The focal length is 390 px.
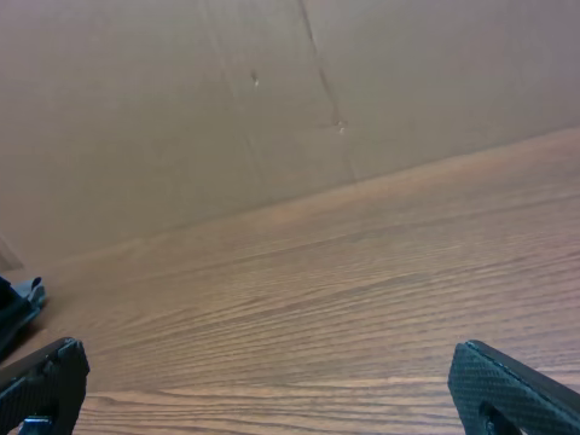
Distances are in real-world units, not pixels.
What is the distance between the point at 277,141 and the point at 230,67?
0.445 feet

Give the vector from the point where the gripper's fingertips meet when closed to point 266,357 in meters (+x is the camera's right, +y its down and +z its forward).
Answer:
(-0.017, 0.097, 0.274)

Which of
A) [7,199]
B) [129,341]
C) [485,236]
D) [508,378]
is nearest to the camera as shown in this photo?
[508,378]

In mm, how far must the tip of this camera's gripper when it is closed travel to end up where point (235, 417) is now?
263

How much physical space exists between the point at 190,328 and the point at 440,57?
1.568 feet

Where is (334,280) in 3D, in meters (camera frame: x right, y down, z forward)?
(0.048, 0.069, 0.433)

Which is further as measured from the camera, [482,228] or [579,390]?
[482,228]

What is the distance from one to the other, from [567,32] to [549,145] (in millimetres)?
139

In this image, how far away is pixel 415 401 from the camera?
0.278 meters

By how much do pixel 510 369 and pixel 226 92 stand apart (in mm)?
598

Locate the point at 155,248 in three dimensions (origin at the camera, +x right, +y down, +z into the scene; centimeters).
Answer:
(-24.8, 5.7, 70.9)

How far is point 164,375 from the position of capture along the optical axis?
1.293 feet

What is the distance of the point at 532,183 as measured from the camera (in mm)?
460

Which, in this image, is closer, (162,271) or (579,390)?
(579,390)

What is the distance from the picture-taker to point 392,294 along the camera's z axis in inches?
15.07

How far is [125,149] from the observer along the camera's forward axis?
2.282 feet

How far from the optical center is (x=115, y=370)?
432mm

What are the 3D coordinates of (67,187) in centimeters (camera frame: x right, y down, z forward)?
(-45.0, -6.0, 76.4)

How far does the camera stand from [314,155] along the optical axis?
634mm

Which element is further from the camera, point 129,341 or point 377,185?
point 377,185

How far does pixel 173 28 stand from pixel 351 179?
0.360 meters

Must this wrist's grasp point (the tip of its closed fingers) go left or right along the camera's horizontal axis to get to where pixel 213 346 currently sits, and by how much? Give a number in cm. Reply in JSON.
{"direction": "left", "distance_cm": 7.5}

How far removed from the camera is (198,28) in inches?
22.57

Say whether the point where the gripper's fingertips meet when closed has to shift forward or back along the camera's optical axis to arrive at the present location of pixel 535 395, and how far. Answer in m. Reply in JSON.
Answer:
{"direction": "back", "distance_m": 0.026}

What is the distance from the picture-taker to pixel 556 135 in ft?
1.755

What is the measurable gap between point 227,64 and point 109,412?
0.484 metres

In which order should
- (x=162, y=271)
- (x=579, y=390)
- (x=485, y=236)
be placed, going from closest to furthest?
1. (x=579, y=390)
2. (x=485, y=236)
3. (x=162, y=271)
